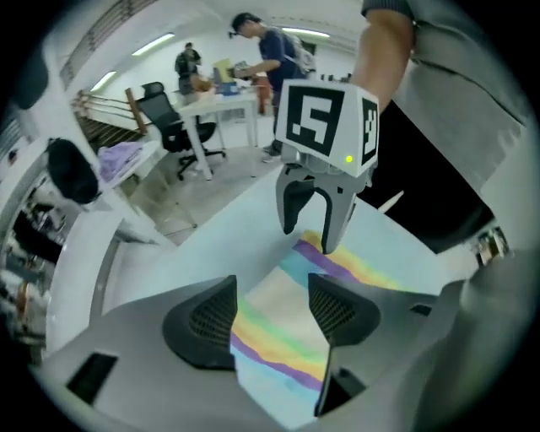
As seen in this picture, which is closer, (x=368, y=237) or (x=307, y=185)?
(x=307, y=185)

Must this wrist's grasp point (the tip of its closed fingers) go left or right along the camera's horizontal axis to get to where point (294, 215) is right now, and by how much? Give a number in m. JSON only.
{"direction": "right", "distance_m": 0.030}

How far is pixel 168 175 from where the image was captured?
1262mm

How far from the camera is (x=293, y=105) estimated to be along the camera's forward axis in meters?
0.08

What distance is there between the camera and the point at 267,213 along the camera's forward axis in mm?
272

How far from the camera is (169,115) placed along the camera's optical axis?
2.808 feet

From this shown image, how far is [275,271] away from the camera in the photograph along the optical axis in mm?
198

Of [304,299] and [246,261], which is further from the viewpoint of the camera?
[246,261]

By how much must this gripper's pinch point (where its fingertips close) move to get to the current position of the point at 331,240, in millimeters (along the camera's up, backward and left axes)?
(22, -36, -67)

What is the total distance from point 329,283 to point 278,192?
0.453 ft

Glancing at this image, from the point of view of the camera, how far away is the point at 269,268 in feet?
0.69

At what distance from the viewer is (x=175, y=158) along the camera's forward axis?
1338 mm

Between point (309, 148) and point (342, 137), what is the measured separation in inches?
1.08

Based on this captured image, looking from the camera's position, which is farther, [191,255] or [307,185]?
[191,255]

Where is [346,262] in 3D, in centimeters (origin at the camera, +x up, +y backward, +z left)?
(-8.9, -21.0, -14.3)

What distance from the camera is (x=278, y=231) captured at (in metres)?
0.25

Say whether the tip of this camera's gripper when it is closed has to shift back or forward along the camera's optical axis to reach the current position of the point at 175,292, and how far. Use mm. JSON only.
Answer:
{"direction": "back", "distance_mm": 58}

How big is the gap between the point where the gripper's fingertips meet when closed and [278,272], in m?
0.10

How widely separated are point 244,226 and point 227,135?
7.799 ft

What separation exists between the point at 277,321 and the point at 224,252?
145mm

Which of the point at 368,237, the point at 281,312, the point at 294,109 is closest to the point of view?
the point at 294,109

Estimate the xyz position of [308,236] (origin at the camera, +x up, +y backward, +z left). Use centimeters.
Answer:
(-3.8, -22.1, -6.8)

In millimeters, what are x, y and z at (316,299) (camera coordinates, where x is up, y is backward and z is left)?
(-59, -77, -33)

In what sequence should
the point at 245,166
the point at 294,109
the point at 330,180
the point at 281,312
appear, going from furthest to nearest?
1. the point at 245,166
2. the point at 281,312
3. the point at 330,180
4. the point at 294,109

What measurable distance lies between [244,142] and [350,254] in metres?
2.08

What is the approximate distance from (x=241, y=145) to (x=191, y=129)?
0.99 meters

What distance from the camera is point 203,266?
0.20m
